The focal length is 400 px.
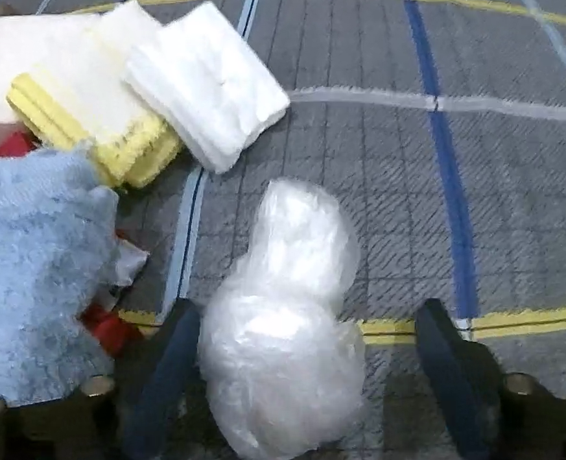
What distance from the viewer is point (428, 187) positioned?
152 mm

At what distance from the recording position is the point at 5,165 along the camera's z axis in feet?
0.358

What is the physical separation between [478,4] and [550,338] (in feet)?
0.733

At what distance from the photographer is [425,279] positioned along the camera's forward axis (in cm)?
13.3

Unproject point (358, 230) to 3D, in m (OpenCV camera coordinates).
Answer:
(0.028, 0.000, 0.145)

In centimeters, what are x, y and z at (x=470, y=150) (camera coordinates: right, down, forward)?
(8.2, -3.4, 15.9)

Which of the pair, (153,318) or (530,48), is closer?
(153,318)

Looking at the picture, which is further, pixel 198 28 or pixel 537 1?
pixel 537 1

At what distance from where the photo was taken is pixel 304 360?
0.308ft

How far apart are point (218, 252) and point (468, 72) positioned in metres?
0.157

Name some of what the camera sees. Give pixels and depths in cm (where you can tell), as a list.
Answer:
- blue towel [19, 268]: 9.2 cm
- crumpled clear plastic bag [291, 318]

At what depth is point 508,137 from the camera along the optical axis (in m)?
0.162

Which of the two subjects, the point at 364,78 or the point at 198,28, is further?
the point at 364,78

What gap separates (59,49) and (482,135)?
19.2cm

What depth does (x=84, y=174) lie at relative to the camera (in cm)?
11.4

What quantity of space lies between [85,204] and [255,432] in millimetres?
81

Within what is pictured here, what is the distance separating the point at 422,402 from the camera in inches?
4.48

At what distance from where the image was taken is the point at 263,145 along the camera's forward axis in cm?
16.9
